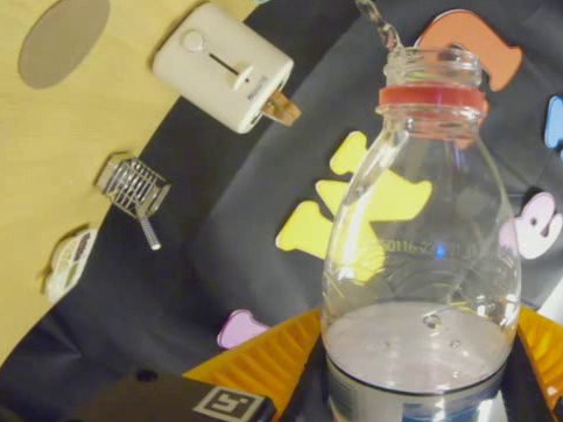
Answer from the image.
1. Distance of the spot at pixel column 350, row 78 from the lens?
0.79 m
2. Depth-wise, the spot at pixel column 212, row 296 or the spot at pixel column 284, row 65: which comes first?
the spot at pixel column 284, row 65
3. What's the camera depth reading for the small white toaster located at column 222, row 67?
0.42 m
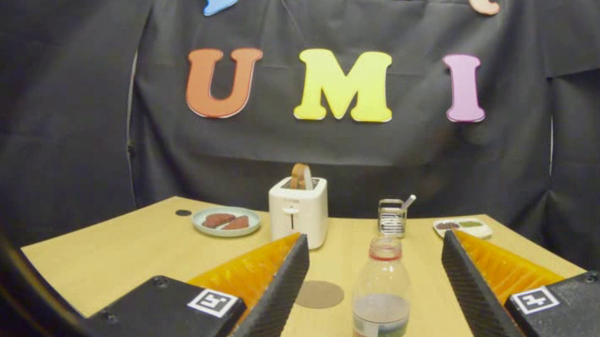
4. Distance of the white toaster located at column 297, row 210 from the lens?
0.60 m
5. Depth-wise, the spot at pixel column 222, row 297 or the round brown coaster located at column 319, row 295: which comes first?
the spot at pixel column 222, row 297
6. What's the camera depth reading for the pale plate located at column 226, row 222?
0.74 m
